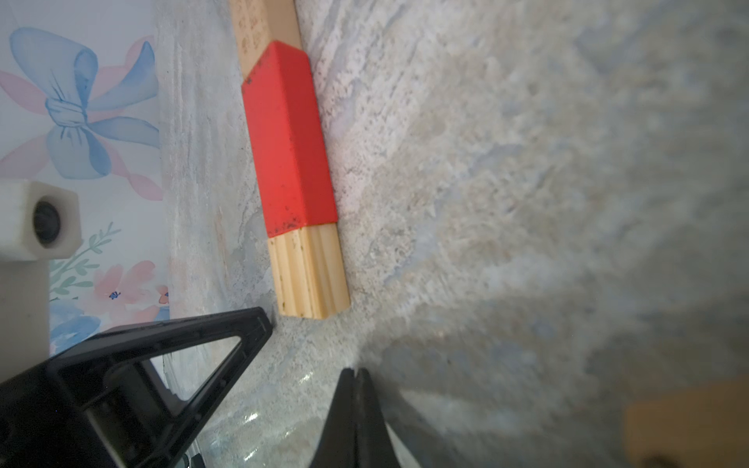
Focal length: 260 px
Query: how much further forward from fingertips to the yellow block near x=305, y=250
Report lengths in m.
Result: Roughly 0.016 m.
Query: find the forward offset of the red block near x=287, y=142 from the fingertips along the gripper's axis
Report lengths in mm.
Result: 31 mm in the pointing direction.
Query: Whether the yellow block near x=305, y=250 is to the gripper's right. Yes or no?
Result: no
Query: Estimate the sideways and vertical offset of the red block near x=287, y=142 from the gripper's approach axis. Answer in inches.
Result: Go 1.0 in to the left and 2.9 in up.
